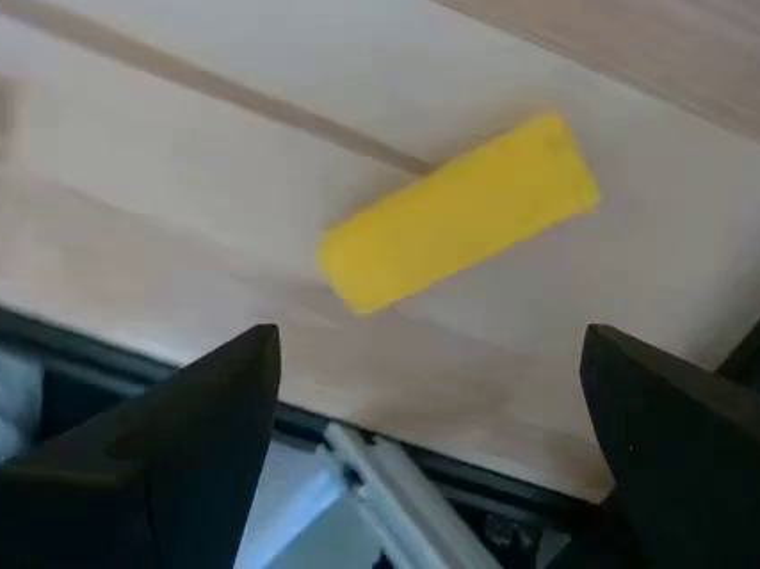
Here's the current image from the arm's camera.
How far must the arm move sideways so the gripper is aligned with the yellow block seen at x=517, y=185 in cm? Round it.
right 3 centimeters
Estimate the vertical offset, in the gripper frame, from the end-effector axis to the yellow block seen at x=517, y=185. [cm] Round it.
up 2 centimeters
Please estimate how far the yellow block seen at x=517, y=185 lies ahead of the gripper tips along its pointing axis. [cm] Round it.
around 6 centimeters
